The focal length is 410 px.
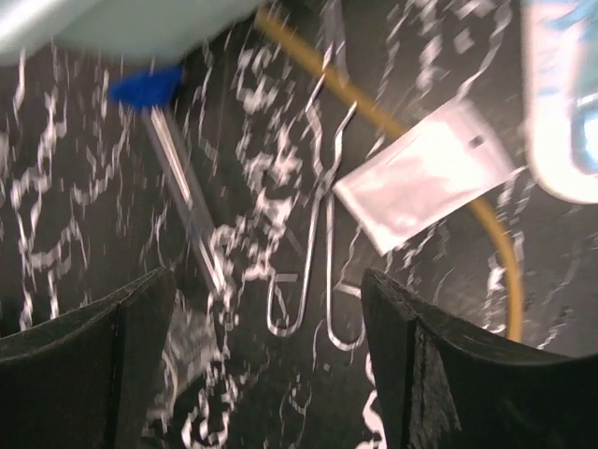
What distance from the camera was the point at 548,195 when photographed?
253 mm

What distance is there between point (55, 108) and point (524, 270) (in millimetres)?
389

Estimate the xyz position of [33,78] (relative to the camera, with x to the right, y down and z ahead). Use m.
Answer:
(-0.235, -0.129, 0.348)

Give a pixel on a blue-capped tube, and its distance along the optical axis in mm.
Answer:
(181, 192), 320 mm

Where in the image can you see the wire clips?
(309,247)

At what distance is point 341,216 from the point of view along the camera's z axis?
11.40 inches

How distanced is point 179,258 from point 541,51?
0.946ft

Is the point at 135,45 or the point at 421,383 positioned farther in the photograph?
the point at 135,45

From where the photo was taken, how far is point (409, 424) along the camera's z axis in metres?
0.094

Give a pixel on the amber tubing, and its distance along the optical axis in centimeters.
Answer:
[510,263], 26.1 centimeters

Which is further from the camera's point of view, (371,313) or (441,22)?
(441,22)

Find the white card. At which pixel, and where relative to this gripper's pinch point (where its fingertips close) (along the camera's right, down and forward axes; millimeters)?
(422, 173), offset (92, -52, 113)

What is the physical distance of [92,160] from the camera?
34.3 cm

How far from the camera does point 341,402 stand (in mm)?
310

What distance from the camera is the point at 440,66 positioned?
0.259 metres

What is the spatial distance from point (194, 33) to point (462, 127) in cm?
18.1

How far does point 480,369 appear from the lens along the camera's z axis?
0.198ft

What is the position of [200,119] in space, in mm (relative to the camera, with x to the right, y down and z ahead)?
(-76, -81, 310)

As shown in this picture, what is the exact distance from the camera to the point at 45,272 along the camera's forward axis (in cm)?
37.6

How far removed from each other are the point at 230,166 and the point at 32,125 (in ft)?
0.653

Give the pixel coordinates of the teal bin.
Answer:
(77, 28)
